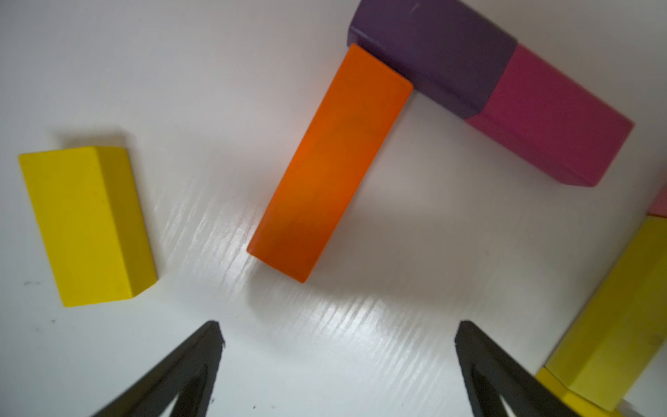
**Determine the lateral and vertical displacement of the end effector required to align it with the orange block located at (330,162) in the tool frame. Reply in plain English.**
To center the orange block located at (330,162) on the tool axis, the gripper moves 0.1 inches to the left and 2.4 inches up.

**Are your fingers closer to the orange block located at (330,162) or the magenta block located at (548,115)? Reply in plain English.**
Between the magenta block located at (548,115) and the orange block located at (330,162), the end-of-arm tool is nearest to the orange block.

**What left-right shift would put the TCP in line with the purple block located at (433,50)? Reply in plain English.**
The lateral move that lines the hand up with the purple block located at (433,50) is 1.5 inches to the right.

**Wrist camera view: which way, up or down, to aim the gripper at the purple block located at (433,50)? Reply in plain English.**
From the wrist cam's viewpoint, getting the tool on the purple block located at (433,50) means going up.

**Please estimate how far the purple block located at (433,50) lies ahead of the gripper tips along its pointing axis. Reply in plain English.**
In the gripper's forward direction, the gap from the tips to the purple block located at (433,50) measures 1.7 inches.

